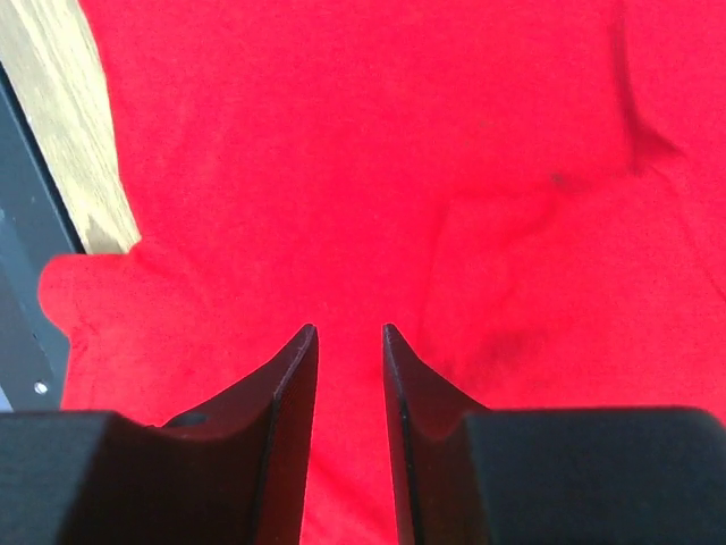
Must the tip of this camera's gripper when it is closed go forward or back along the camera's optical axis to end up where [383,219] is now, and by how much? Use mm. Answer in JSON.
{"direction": "forward", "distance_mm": 47}

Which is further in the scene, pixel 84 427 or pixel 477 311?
pixel 477 311

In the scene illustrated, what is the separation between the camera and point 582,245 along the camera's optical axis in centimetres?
17.4

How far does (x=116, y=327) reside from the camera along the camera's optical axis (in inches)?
10.33

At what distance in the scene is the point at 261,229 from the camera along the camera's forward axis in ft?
0.71

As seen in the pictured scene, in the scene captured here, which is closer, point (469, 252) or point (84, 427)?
point (84, 427)

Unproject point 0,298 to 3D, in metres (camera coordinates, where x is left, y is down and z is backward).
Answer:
(0.243, 0.015, -0.293)

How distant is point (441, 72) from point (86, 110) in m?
0.18

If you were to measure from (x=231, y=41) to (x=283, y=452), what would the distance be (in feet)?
0.59

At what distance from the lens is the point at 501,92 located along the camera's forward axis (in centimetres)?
16.7

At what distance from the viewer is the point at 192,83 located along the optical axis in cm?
20.5

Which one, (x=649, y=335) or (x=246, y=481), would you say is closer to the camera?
(x=246, y=481)

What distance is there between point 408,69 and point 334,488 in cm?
21.7

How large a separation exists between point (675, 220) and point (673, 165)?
2.0cm

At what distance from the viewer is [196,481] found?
51 mm

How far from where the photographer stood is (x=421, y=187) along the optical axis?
0.19 meters

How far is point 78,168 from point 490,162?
218 mm

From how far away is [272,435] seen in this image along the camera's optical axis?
79mm

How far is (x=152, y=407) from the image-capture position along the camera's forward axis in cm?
27.2

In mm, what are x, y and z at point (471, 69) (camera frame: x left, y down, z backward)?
(-40, -78, -168)

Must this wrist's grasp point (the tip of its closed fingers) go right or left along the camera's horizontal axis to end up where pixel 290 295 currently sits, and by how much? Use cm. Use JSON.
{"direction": "left", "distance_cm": 3.1}

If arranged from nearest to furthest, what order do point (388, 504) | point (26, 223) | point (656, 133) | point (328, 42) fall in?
point (656, 133) → point (328, 42) → point (388, 504) → point (26, 223)

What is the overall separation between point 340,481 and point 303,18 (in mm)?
229

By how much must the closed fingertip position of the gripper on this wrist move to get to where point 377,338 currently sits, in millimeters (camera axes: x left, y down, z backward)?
(-11, 11, -66)

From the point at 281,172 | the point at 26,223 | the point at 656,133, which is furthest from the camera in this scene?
the point at 26,223

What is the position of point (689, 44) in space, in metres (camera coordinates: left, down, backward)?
(-0.106, -0.075, -0.144)

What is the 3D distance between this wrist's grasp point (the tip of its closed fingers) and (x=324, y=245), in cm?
7.0
